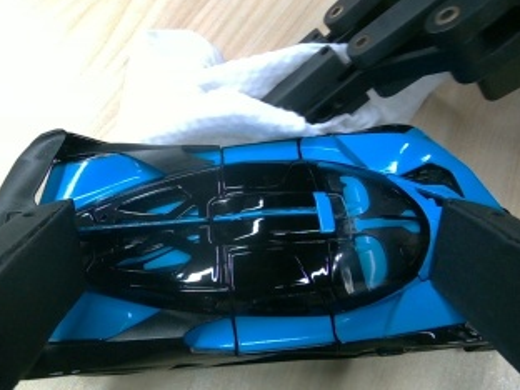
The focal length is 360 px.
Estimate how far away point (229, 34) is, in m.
0.18
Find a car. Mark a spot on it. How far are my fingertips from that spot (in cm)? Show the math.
Where the fingertips would meet: at (251, 214), depth ≈ 11.4 cm
Car: at (257, 244), depth ≈ 9.2 cm
Ahead = object depth - fingertip depth = 9.2 - 11.4 = -2.2 cm
Right of the fingertips ≈ 0.0 cm
Down from the fingertips ≈ 0.6 cm
Straight-line distance = √(ahead² + right² + down²) = √((-2.2)² + 0.0² + 0.6²) = 2.3 cm
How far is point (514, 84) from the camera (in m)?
0.11
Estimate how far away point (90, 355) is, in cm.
8.2
